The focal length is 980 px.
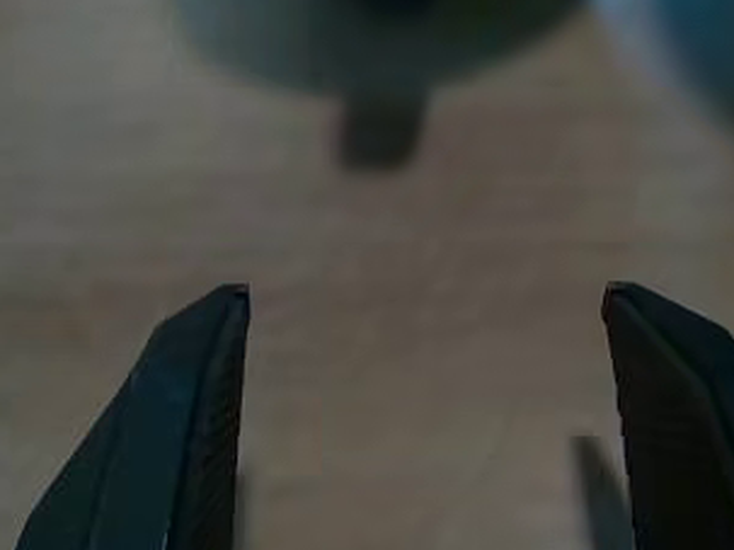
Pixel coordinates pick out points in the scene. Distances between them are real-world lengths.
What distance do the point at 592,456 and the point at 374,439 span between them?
2.8 centimetres

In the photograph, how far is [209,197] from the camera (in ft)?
0.537

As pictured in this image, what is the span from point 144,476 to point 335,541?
5.5cm

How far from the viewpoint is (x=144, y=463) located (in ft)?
0.245

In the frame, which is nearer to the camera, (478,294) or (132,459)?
(132,459)

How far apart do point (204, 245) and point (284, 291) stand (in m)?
0.017

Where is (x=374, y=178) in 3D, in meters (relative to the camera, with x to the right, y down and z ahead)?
(0.001, -0.016, 0.163)

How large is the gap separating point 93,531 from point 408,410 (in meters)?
0.069

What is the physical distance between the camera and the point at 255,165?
0.168 metres

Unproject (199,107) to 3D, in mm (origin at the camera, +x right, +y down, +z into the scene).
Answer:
(-31, -31, 180)

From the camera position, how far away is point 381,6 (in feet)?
0.637

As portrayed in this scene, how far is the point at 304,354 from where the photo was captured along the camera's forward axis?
0.466 feet

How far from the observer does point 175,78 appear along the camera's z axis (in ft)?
0.611

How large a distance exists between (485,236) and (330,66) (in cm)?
5.2

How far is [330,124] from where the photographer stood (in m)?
0.173

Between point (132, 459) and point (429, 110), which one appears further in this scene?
point (429, 110)

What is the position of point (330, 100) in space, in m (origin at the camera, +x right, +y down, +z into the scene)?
(-0.007, -0.032, 0.177)

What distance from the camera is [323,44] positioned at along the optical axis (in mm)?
188

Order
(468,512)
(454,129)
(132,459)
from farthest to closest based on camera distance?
(454,129) > (468,512) > (132,459)

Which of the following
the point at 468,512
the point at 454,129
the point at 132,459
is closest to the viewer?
the point at 132,459

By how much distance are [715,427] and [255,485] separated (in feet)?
0.217

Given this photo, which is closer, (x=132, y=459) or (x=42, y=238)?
(x=132, y=459)

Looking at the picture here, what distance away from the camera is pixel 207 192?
16.5 centimetres
